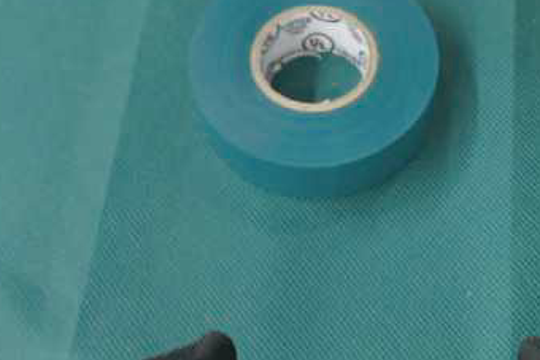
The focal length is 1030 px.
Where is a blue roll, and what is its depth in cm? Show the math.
Position in the image: (335, 148)
Opposite edges: (191, 78), (435, 78)
Span in pixels = 435 − 191 = 244 px
Real span ≈ 7.0 cm
Depth = focal length × real span ÷ span in pixels = 1030 × 7.0 ÷ 244 = 29.5 cm
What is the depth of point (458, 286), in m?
0.293
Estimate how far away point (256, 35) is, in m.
0.302
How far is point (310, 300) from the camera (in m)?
0.290
